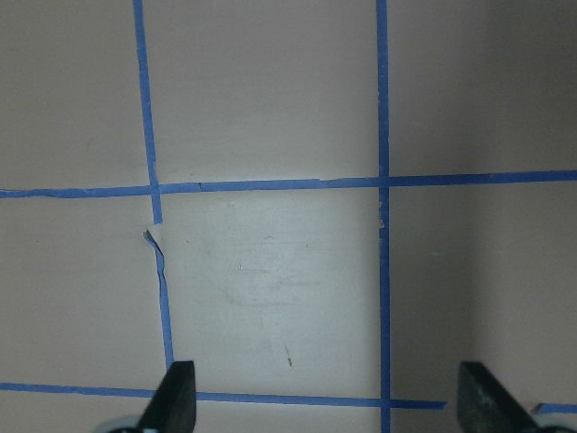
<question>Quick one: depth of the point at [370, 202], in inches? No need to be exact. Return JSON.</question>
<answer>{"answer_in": 17}</answer>
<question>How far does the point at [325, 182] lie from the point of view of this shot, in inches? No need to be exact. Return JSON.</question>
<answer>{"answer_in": 17}</answer>
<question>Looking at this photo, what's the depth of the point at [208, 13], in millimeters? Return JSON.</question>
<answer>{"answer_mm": 426}</answer>
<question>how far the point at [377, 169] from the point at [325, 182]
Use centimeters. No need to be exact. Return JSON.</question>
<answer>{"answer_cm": 5}</answer>
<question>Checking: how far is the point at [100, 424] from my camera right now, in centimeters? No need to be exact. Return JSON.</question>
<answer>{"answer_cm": 52}</answer>
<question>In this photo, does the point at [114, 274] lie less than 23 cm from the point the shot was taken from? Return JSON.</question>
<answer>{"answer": false}</answer>
